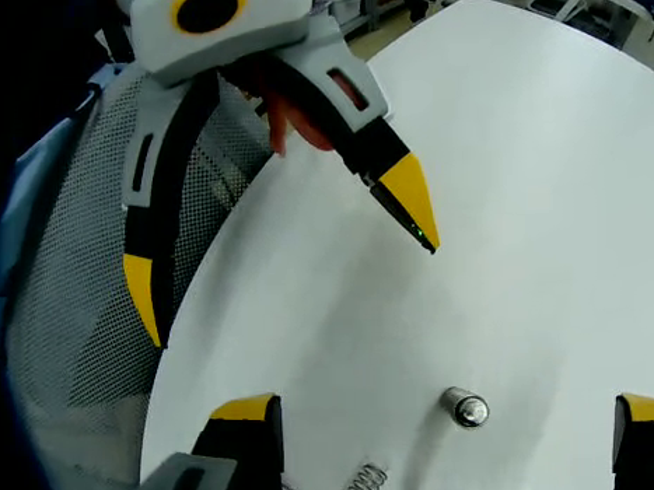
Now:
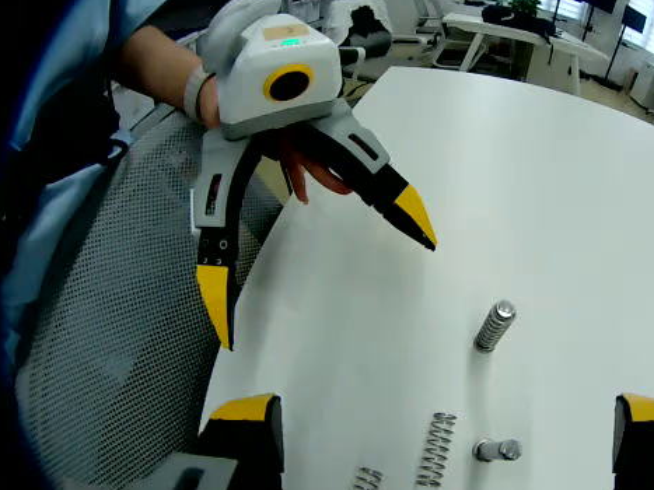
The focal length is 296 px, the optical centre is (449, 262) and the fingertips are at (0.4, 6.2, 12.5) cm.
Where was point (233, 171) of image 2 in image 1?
[165, 130]
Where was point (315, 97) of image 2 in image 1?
[254, 22]
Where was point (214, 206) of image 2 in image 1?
[141, 178]
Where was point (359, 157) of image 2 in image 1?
[336, 104]
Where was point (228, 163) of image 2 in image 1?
[163, 118]
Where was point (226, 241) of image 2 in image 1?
[153, 225]
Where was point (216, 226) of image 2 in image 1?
[141, 205]
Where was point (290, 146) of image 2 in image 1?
[263, 80]
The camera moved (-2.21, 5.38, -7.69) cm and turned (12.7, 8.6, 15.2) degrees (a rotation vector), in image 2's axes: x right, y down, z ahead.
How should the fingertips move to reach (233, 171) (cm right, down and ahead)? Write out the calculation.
In image 1: (165, 130)
Lens distortion: too large to triangulate
Depth ~ 13.8 cm
Right of the camera ~ -13.1 cm
Down from the camera ~ -5.5 cm
Offset = (right, down, depth) - fingertips = (-13.1, -5.5, 13.8) - (0.4, 6.2, 12.5) = (-13.5, -11.7, 1.3) cm
Would closing now pinch that exact spot? no
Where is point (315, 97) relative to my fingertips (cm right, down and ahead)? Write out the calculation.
In image 1: (254, 22)
Lens distortion: too large to triangulate
Depth ~ 14.6 cm
Right of the camera ~ -8.1 cm
Down from the camera ~ -10.0 cm
Offset = (right, down, depth) - fingertips = (-8.1, -10.0, 14.6) - (0.4, 6.2, 12.5) = (-8.5, -16.2, 2.1) cm
Would closing now pinch that exact spot? no
